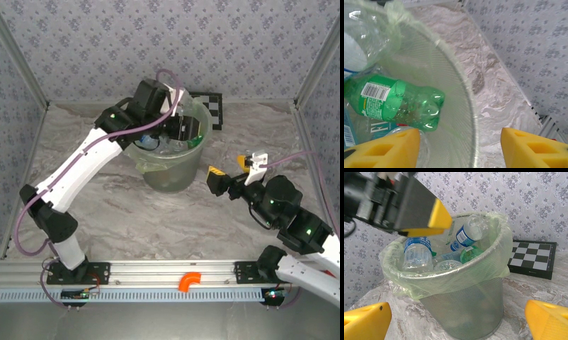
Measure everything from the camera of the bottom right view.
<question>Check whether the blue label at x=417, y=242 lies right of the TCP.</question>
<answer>nope</answer>
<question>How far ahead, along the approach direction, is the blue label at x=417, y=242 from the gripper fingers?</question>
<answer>222 millimetres</answer>
